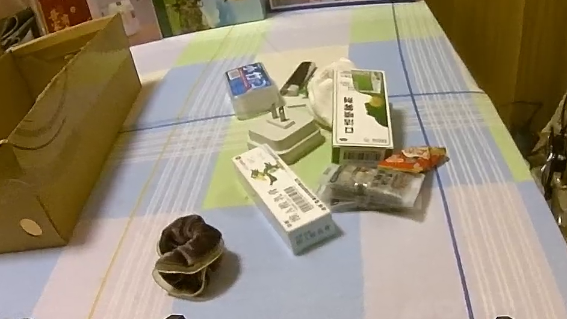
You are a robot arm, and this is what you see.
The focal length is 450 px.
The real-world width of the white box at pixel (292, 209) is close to 4.2 centimeters.
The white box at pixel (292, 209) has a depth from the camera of 36.3 centimeters.
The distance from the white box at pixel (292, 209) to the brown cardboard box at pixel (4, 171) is 27.0 centimeters.
